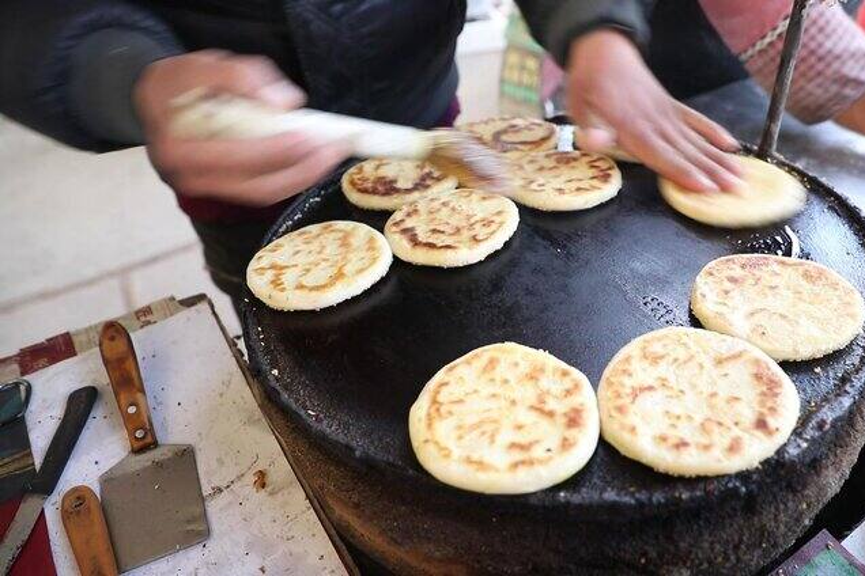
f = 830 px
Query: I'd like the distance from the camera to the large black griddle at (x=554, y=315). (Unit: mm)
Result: 580 mm
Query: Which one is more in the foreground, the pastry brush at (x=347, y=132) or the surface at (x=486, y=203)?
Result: the pastry brush at (x=347, y=132)
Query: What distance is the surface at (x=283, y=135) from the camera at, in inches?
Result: 21.5 in
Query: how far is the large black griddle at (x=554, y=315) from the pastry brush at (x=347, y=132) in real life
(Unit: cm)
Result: 18.8 cm
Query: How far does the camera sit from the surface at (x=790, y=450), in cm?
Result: 47.7 cm
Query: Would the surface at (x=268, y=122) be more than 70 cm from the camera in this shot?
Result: no
